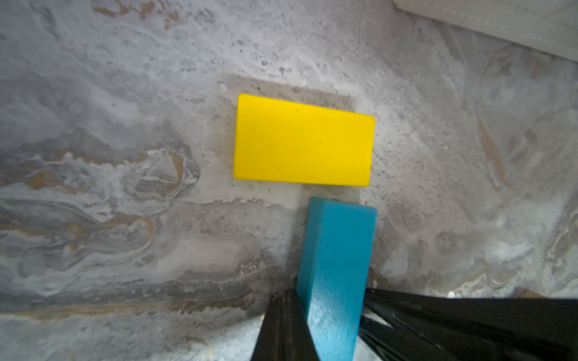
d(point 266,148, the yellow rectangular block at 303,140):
0.015 m.
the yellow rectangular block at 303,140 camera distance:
0.080 m.
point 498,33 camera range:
0.120 m.
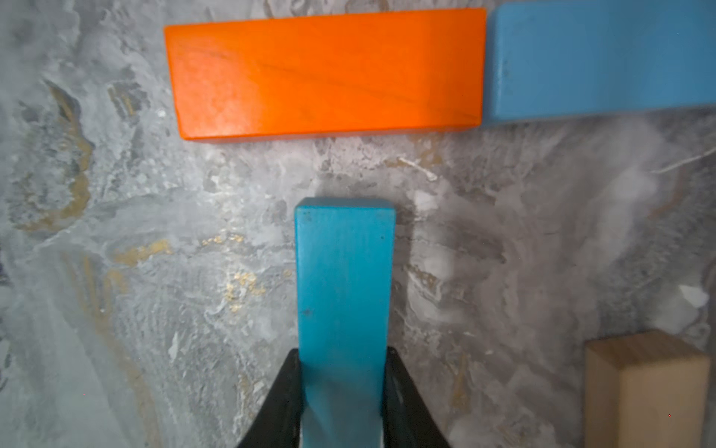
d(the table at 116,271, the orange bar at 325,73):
0.104 m.
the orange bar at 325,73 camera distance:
0.070 m.
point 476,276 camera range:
0.096 m.
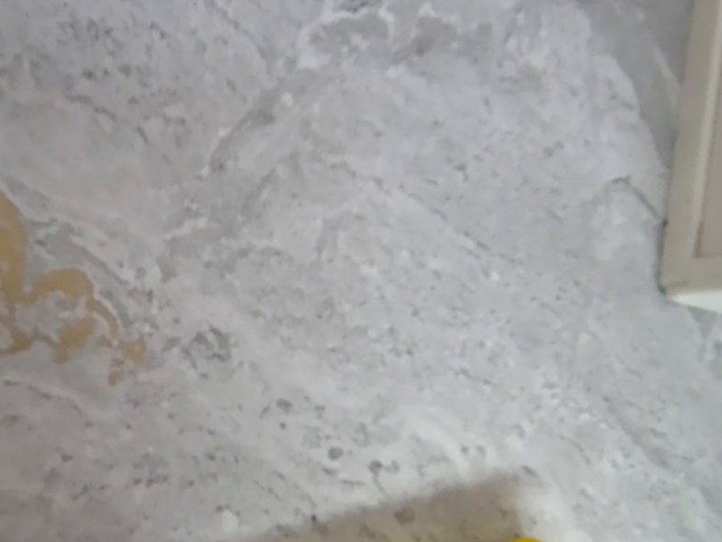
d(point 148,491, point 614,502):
0.093 m.
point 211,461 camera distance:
0.092 m.
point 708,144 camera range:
0.143 m.
